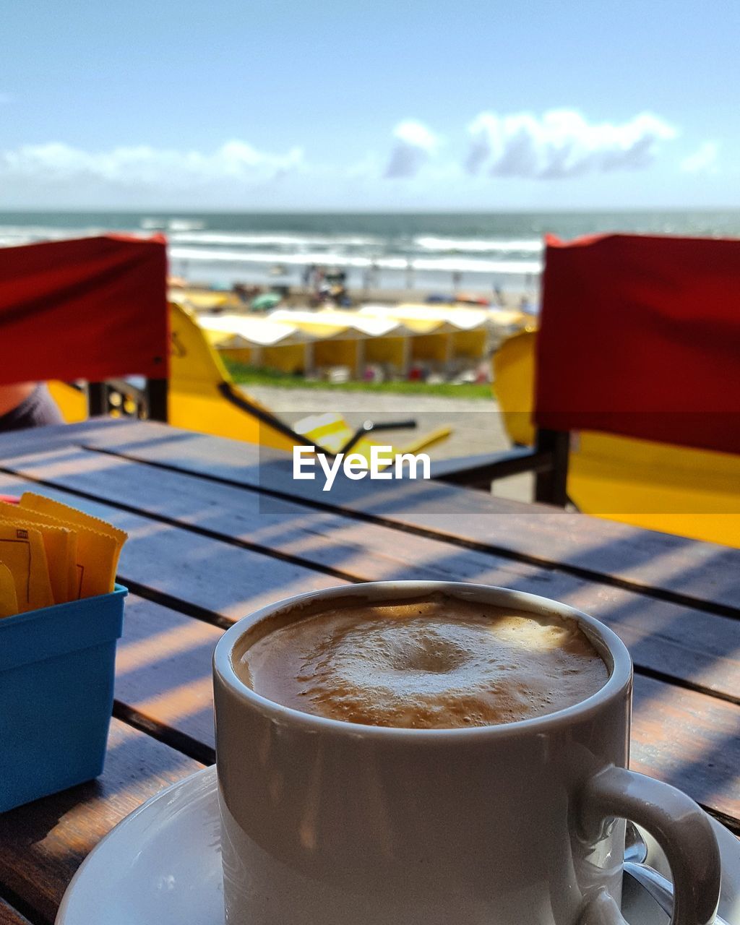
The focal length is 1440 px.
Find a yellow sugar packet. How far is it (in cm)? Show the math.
Position in the image: (71, 515)
Edges: (22, 495), (128, 538)
Apparent size = √((128 - 22)² + (538 - 495)²) = 114 px
Actual size ≈ 3.5 cm
Distance = focal length · actual size / apparent size = 1440 · 3.5 / 114 = 44.2 cm
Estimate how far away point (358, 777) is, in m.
0.378
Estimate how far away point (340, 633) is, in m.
0.404
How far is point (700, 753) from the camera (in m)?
0.447
